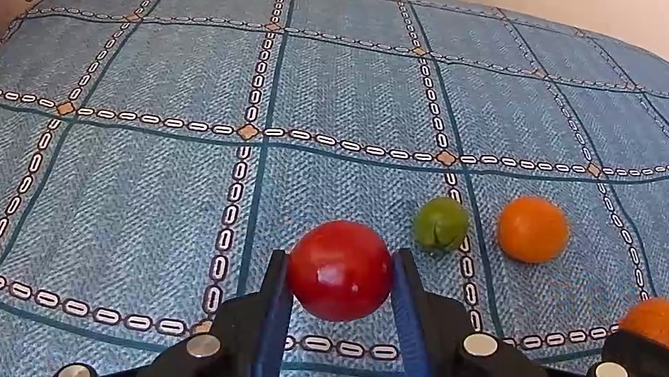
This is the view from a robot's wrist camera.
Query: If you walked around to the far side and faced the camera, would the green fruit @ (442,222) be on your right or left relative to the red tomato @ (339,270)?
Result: left
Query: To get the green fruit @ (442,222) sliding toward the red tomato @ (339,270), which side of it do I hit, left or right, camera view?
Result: right
